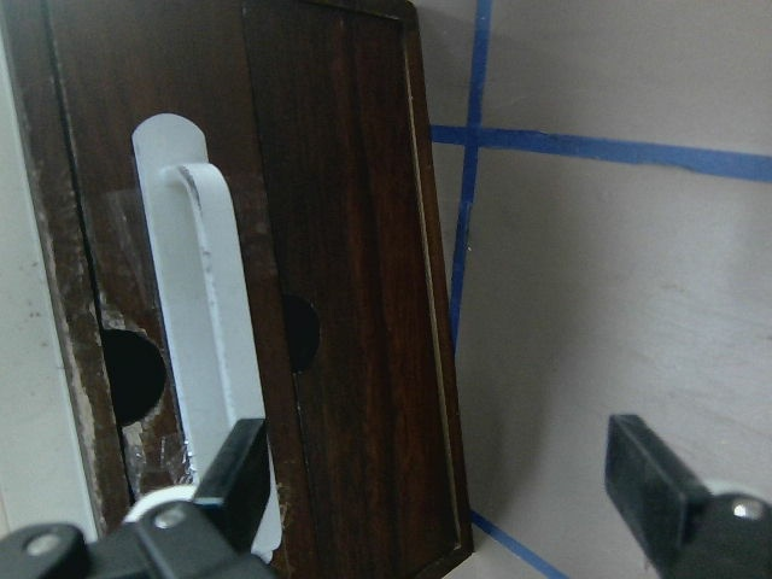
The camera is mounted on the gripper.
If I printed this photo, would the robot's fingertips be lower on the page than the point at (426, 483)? no
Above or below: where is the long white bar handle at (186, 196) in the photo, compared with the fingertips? above
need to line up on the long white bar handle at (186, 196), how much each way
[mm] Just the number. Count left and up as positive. (97, 60)
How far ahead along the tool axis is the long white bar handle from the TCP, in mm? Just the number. 77
